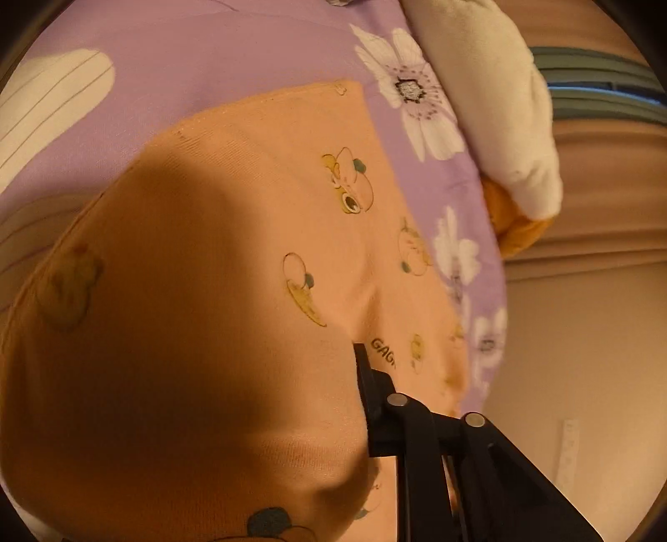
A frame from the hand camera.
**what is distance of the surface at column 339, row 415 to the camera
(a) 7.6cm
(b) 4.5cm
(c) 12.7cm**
(a)

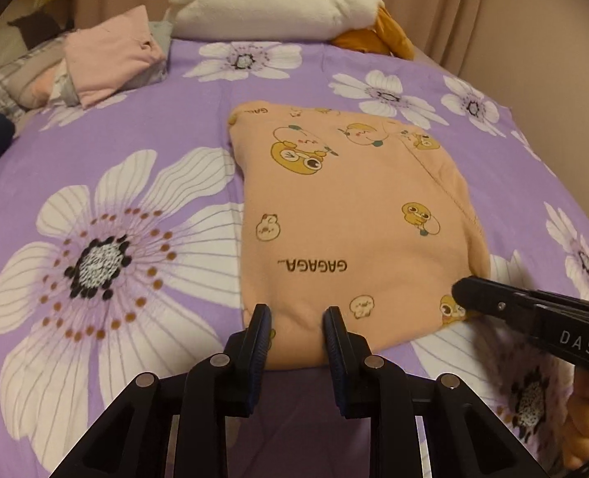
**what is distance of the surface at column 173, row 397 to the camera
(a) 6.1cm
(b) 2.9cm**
(a)

